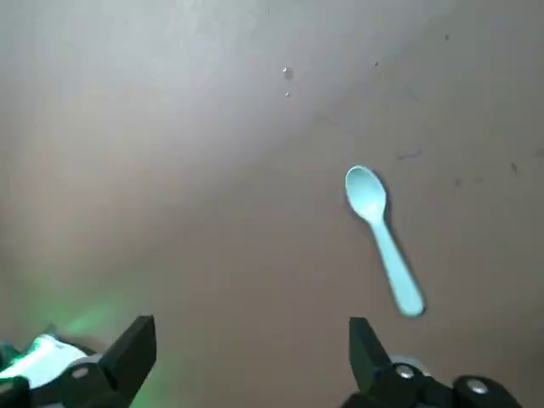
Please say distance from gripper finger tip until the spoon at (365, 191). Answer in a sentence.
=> From the end effector fingertips to the spoon at (365, 191) it is 19.5 cm.
